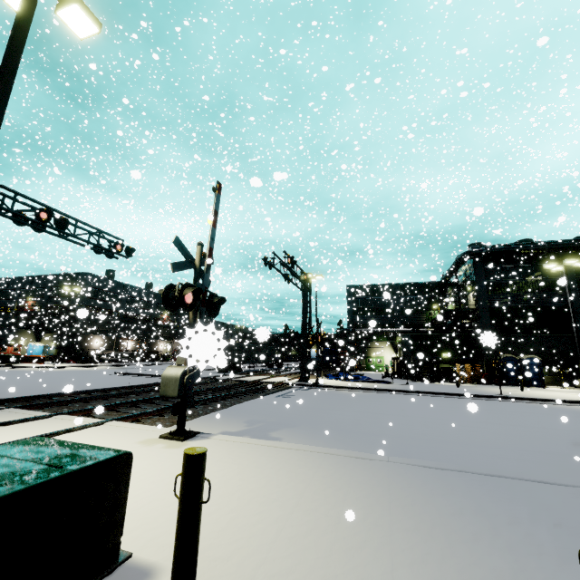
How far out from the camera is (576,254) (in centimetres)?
3025

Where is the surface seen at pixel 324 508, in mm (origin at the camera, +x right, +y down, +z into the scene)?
(482, 3025, 4008)

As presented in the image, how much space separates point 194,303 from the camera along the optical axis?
762 cm

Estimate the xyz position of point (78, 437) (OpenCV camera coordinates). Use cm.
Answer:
(-508, 353, 696)

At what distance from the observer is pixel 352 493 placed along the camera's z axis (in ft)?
14.8

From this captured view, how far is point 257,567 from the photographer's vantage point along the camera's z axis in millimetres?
2871

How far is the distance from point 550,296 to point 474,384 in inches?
490

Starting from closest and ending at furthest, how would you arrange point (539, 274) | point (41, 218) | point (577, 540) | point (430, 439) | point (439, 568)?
1. point (439, 568)
2. point (577, 540)
3. point (430, 439)
4. point (41, 218)
5. point (539, 274)

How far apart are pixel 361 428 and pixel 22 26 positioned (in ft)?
43.5

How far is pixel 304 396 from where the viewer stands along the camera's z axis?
56.6ft

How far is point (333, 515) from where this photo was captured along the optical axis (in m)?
3.88

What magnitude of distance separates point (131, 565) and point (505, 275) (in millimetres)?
38703

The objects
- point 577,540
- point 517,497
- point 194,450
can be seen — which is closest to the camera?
point 194,450

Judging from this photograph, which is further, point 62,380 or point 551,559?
point 62,380

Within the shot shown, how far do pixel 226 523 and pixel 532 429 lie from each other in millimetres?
12149

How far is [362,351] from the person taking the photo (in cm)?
4972

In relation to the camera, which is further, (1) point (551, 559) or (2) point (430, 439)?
(2) point (430, 439)

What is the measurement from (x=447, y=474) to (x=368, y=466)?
1423 mm

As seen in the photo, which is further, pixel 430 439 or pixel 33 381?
pixel 33 381

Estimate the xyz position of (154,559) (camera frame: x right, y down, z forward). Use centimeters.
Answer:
(-138, 274, 294)

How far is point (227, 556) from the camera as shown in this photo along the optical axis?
3.02 m

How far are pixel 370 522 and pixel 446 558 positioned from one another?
91 cm

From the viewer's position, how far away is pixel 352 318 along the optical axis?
5125cm
